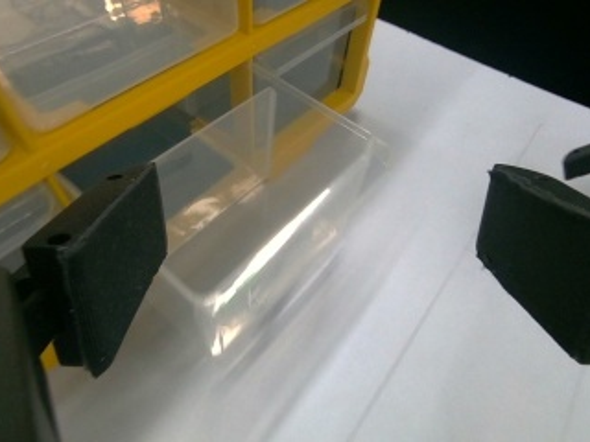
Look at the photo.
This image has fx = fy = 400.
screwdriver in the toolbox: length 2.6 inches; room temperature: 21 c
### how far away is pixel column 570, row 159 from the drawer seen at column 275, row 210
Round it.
22 cm

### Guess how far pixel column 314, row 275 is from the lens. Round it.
27 cm

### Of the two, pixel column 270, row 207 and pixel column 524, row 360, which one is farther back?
pixel column 270, row 207

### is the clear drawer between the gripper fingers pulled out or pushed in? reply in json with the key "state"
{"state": "pulled out"}

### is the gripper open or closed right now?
the gripper is open.

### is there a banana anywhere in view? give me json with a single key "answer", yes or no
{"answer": "no"}

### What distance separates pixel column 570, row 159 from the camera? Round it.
29 cm

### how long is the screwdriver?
the screwdriver is 2.6 inches long.

